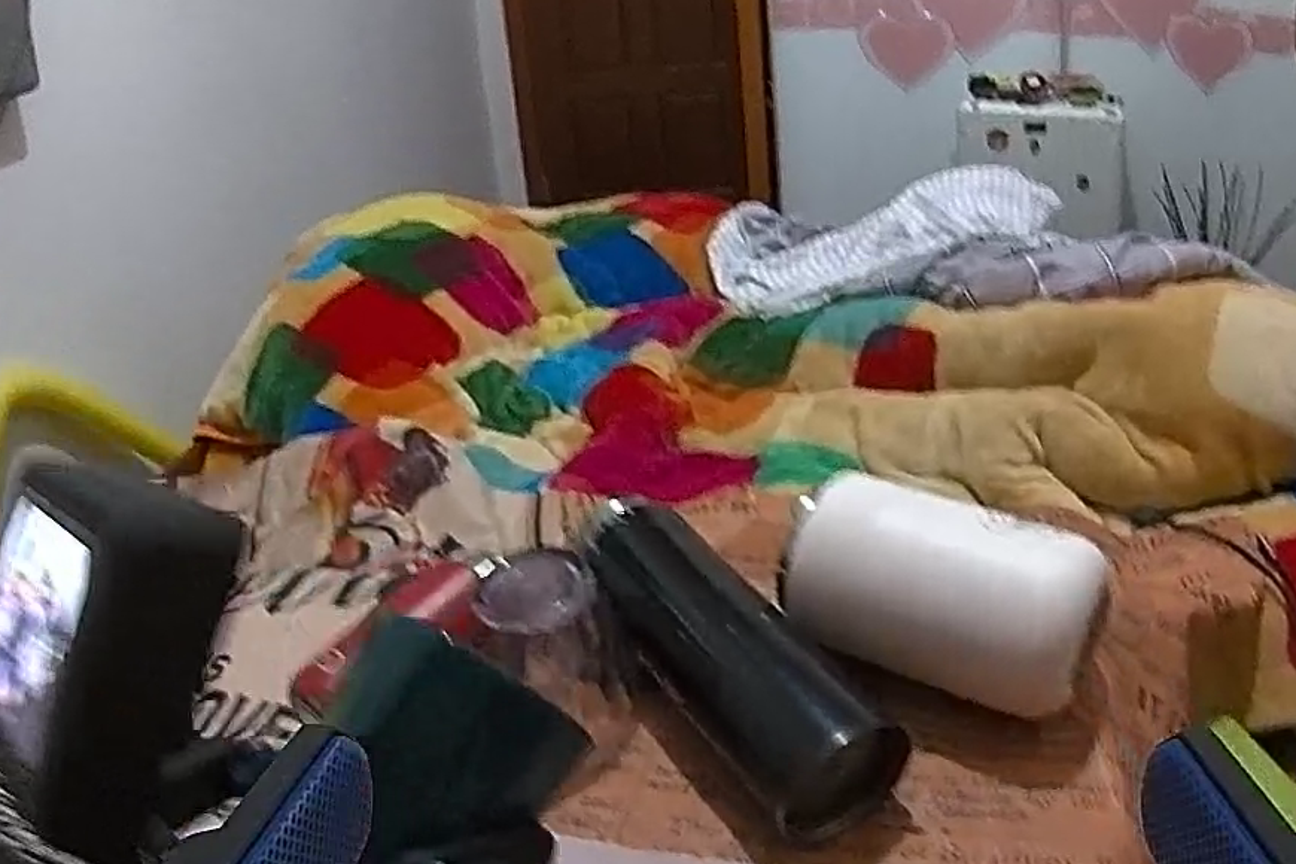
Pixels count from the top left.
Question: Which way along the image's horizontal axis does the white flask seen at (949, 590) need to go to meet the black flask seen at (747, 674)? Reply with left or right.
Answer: left

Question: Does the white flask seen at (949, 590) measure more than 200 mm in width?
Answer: nope

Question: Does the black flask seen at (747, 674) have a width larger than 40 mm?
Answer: yep

